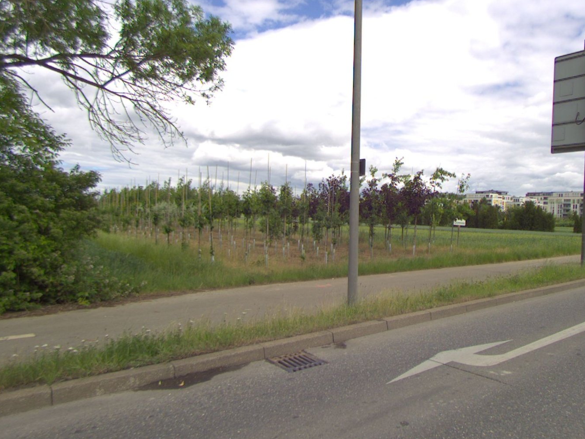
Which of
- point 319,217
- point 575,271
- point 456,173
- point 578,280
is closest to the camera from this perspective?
point 578,280

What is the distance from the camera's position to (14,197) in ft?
30.6

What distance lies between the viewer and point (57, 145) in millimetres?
10833

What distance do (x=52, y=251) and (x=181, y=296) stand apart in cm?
291

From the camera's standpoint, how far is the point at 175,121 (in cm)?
1061

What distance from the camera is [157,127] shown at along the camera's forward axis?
1136 cm

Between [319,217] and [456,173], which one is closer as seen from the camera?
[319,217]

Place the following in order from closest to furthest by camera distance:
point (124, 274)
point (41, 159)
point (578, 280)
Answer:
point (41, 159) < point (578, 280) < point (124, 274)

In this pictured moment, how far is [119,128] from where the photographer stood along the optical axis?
12.6 m

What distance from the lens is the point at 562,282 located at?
950 cm

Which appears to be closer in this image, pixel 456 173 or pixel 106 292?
pixel 106 292

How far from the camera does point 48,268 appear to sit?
9270 millimetres

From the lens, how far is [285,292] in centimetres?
1140

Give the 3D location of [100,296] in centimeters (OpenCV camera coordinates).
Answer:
(-422, 165, 1003)

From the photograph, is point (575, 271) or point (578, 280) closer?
point (578, 280)

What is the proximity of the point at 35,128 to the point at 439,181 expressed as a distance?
22.1m

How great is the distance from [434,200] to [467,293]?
20.2 metres

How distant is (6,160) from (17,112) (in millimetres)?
1053

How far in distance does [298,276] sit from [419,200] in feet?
42.6

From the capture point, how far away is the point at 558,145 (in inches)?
607

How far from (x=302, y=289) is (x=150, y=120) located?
18.9 ft

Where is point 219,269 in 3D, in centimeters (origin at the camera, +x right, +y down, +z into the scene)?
(-215, 145, 1315)

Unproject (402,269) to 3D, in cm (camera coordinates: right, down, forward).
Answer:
(453, 195, 1740)
